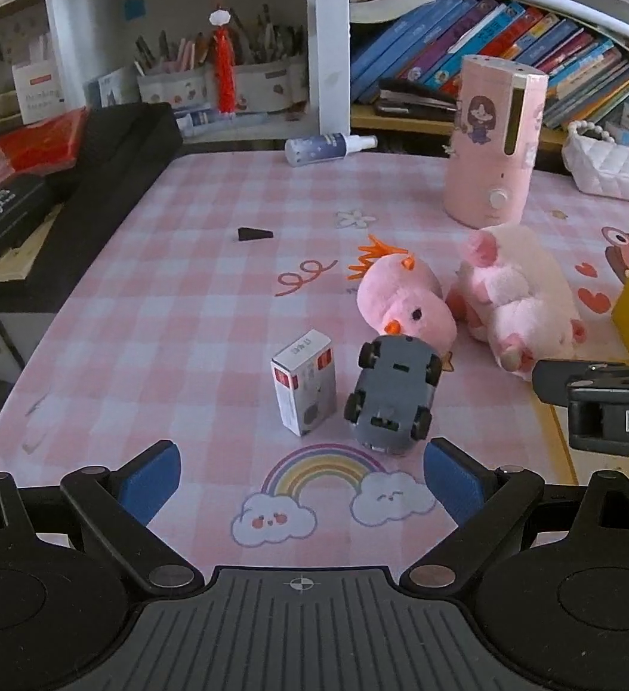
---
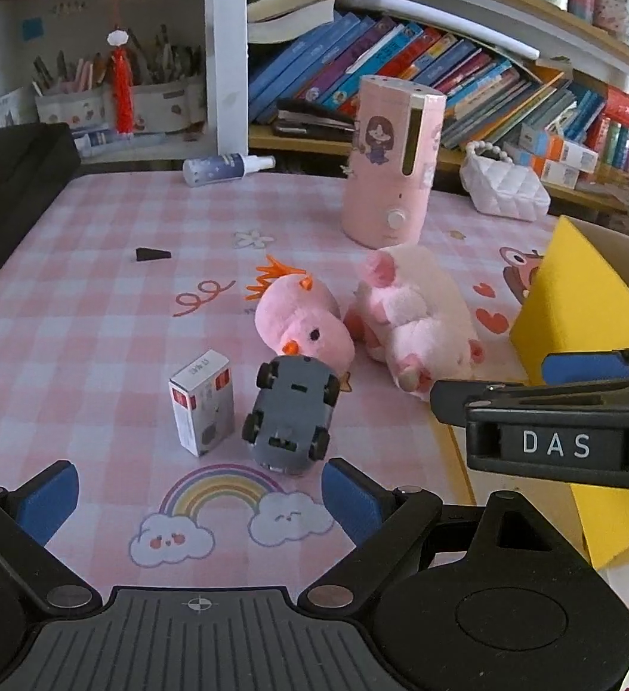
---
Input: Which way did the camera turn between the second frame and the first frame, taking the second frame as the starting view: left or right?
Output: left
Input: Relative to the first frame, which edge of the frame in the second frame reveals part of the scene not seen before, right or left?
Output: right
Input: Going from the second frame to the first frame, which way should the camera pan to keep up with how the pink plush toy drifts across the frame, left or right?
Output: right
